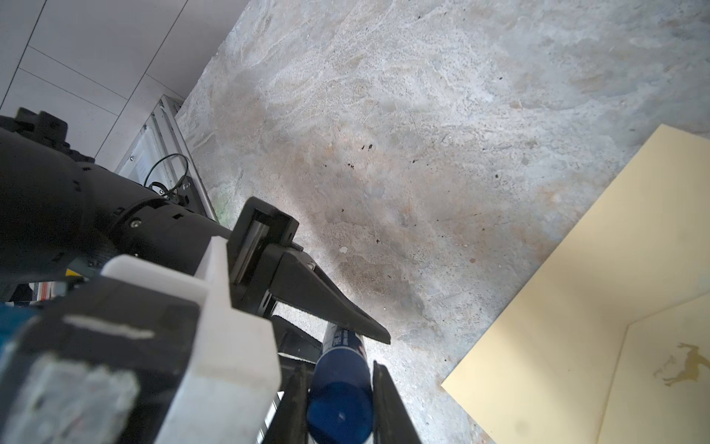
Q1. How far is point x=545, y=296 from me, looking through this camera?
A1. About 17.5 cm from the camera.

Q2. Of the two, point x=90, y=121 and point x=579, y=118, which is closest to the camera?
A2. Point x=579, y=118, by the look of it.

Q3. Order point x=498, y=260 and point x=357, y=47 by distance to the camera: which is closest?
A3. I'd say point x=498, y=260.

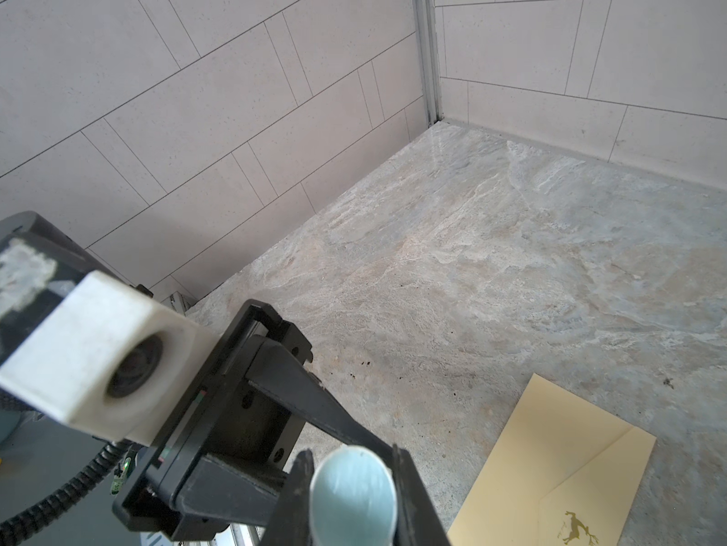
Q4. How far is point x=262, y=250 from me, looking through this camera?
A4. About 72.5 cm from the camera.

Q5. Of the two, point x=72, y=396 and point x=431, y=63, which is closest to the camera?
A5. Point x=72, y=396, by the look of it.

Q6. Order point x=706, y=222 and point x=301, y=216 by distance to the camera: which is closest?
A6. I'd say point x=706, y=222.

